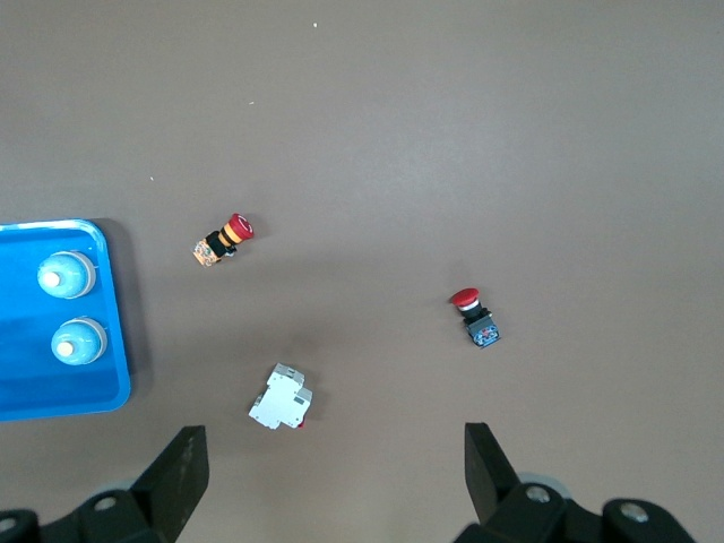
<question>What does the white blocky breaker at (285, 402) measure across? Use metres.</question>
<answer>I'd put it at 0.060 m.</answer>
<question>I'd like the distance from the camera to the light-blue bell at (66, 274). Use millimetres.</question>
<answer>Approximately 557 mm.</answer>
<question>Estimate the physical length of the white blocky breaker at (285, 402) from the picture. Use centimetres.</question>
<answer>Roughly 8.5 cm.</answer>
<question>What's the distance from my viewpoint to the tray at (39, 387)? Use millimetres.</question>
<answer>About 617 mm from the camera.</answer>
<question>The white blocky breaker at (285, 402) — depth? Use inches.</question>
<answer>Maybe 23.5 in.</answer>
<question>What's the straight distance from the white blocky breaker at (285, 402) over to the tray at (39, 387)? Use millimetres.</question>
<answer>Approximately 357 mm.</answer>
